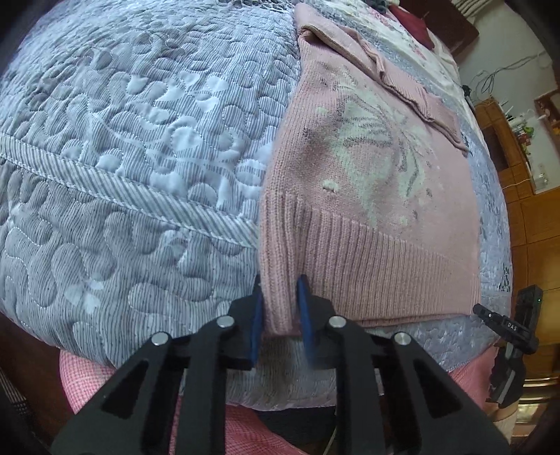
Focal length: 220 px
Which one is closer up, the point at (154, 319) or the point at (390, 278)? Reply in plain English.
In this photo, of the point at (154, 319) and the point at (390, 278), the one closer to the camera is the point at (154, 319).
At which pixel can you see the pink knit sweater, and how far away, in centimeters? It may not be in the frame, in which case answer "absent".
(370, 182), 17.0 cm
